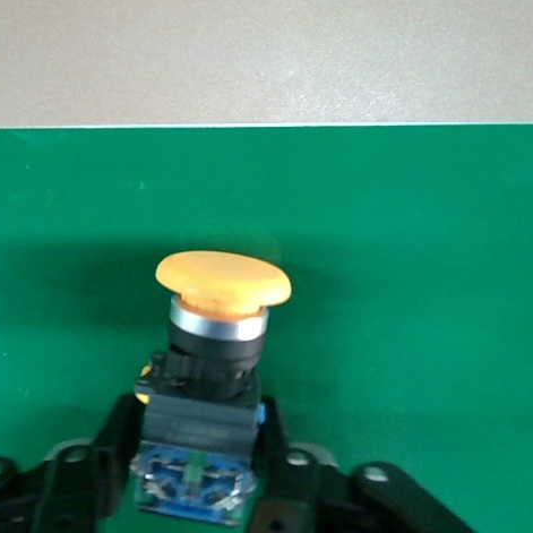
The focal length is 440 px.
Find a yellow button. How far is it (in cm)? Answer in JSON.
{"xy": [218, 284], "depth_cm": 12.0}
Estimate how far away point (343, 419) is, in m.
0.146
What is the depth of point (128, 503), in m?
0.156
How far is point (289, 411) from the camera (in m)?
0.147
